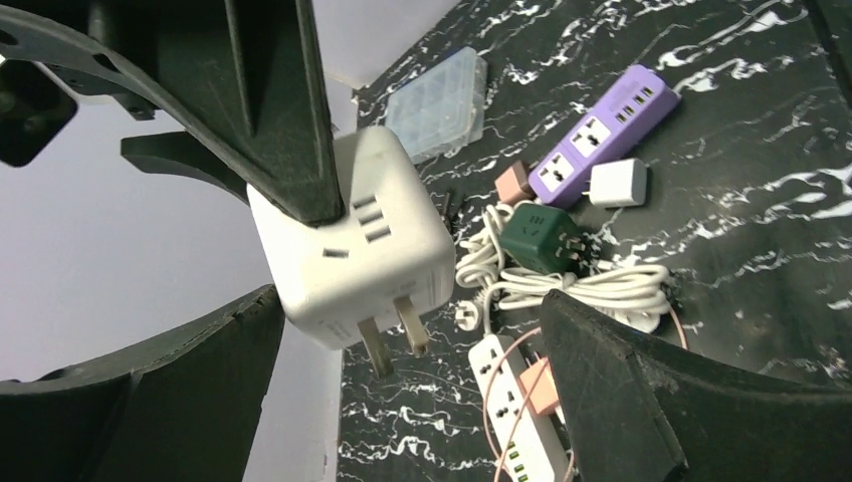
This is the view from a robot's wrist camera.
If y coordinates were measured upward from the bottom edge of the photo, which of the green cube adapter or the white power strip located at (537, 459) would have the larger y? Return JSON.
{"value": "the green cube adapter"}
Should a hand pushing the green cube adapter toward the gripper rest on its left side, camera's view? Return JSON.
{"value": "no"}
